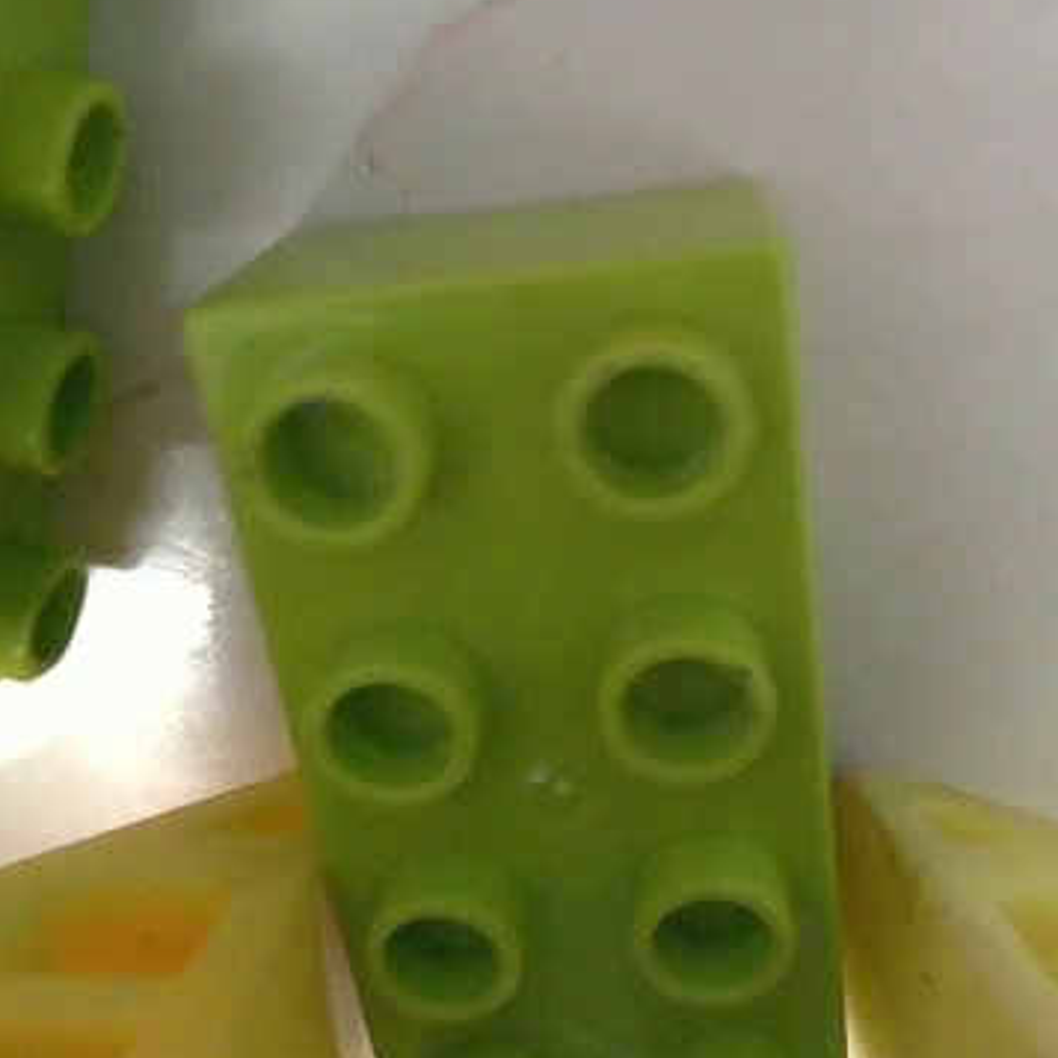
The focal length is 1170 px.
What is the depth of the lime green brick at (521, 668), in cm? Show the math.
Actual size ≈ 3.1 cm
Edges: (279, 689), (817, 644)
Size in pixels = √((817 - 279)² + (689 - 644)²) = 540 px
Distance = focal length · actual size / size in pixels = 1170 · 3.1 / 540 = 6.7 cm
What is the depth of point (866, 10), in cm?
7.2
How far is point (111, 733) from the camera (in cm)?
9.3
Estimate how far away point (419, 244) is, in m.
0.068
